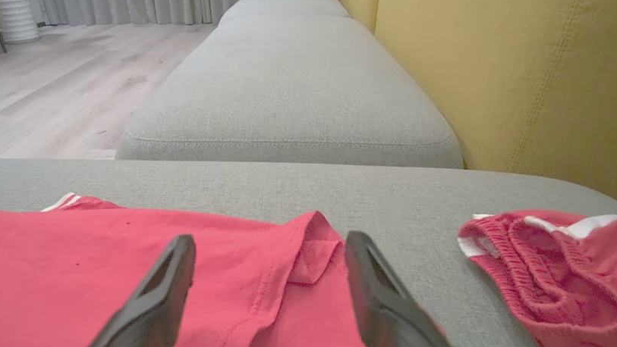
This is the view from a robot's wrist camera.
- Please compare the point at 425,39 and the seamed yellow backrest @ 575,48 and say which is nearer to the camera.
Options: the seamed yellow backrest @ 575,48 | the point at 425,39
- the seamed yellow backrest @ 575,48
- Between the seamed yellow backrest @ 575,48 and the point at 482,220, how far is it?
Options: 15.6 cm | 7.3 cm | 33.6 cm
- 33.6 cm
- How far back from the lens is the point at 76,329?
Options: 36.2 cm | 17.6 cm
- 17.6 cm
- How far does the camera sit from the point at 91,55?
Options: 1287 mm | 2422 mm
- 2422 mm
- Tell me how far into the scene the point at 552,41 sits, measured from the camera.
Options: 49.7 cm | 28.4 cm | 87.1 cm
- 49.7 cm
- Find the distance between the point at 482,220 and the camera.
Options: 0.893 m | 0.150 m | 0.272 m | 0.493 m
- 0.272 m
